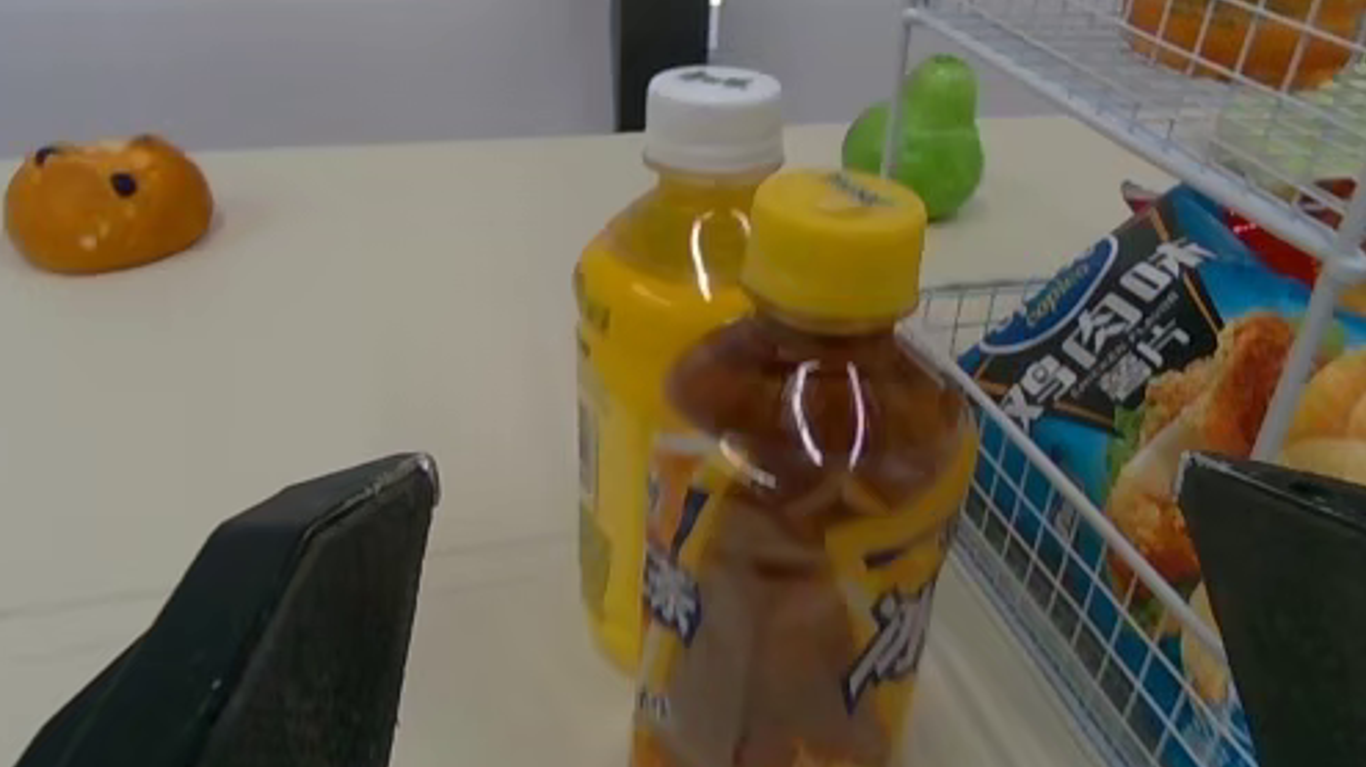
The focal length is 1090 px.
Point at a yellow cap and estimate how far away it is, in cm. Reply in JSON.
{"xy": [834, 252], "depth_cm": 17.6}
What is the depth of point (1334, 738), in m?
0.08
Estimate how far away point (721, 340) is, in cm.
20.7
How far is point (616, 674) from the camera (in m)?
0.30
